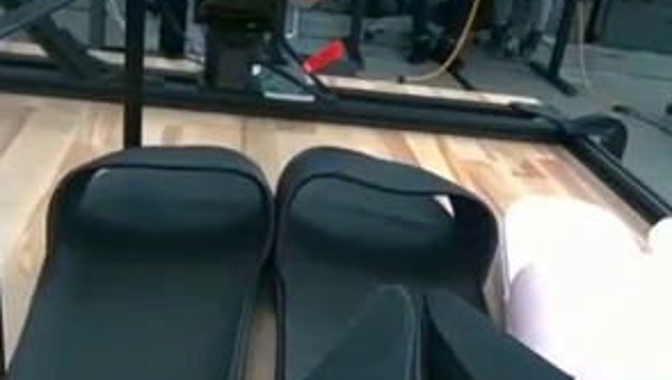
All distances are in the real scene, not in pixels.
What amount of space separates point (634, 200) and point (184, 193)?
451mm

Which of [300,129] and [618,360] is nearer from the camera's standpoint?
[618,360]

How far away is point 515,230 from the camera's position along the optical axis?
1.312ft

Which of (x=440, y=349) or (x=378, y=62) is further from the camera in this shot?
(x=378, y=62)

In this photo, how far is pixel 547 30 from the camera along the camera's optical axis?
16.380 ft

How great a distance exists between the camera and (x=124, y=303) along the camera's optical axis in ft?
1.050

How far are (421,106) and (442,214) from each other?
0.437m

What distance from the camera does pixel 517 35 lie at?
4.942 m

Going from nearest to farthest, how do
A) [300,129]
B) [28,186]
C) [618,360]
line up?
[618,360], [28,186], [300,129]

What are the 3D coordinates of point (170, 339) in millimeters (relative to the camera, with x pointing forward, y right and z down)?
(307, -67, 61)

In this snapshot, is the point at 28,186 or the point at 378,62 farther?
the point at 378,62

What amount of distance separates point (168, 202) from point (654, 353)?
0.767 ft

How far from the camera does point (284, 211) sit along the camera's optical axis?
0.350 meters

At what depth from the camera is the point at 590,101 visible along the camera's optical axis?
170.15 inches

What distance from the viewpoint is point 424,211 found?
40.1cm

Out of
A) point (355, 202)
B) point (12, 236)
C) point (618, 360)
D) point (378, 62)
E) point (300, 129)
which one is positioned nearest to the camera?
point (618, 360)

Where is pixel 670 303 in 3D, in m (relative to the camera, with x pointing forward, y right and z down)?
(0.293, 0.133, 0.045)

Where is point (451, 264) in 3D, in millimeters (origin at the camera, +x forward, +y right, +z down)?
(353, 55, 35)

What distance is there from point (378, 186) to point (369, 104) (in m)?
0.417

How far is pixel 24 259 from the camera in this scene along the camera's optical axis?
45.0cm

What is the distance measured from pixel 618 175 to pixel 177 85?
1.451ft

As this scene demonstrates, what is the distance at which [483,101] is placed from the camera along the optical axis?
0.898 metres

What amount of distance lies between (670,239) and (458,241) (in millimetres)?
152
